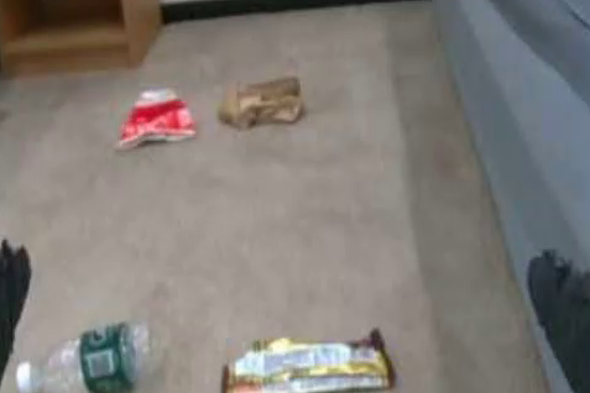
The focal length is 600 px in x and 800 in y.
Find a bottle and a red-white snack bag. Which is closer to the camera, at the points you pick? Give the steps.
Bottle: pixel (104, 363), depth ≈ 74.1 cm
Red-white snack bag: pixel (158, 116), depth ≈ 130.0 cm
Comparison: 74.1 < 130.0
Answer: bottle
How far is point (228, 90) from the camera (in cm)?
132.9
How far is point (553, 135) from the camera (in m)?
0.59
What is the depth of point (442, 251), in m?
0.91
